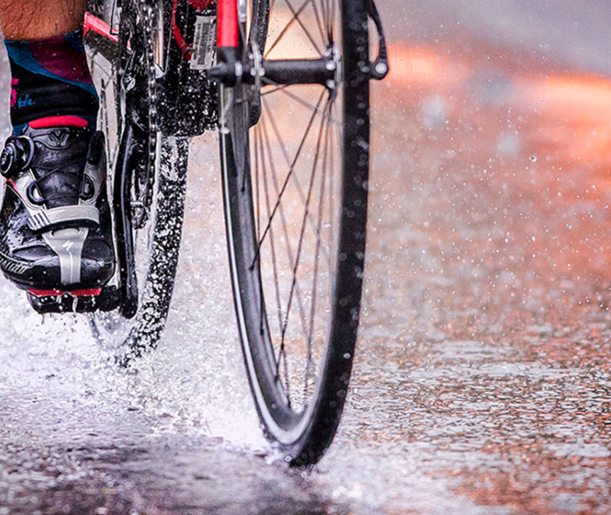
Depth reading at the pedal seen at x=74, y=300 (feet)?
=> Approximately 5.5 ft
Are the camera and the bicycle spoke seen at x=315, y=271 separated by more than 9 ft? Reply YES or NO.
=> NO
Can you tell how far the shoe strap seen at x=64, y=217 is from the camera (feet)?
=> Approximately 5.5 ft
the camera and the patterned sock seen at x=50, y=81 less than 2 ft apart? Reply YES or NO.
=> NO
From where this photo was taken, how far away is the spot at x=466, y=362 (feet)?
=> Approximately 6.3 ft
Along the viewing direction, how far away is the spot at x=176, y=317 (feet)?
=> Approximately 6.5 ft
the depth at the spot at x=347, y=326 (feet)?
=> Approximately 4.7 ft
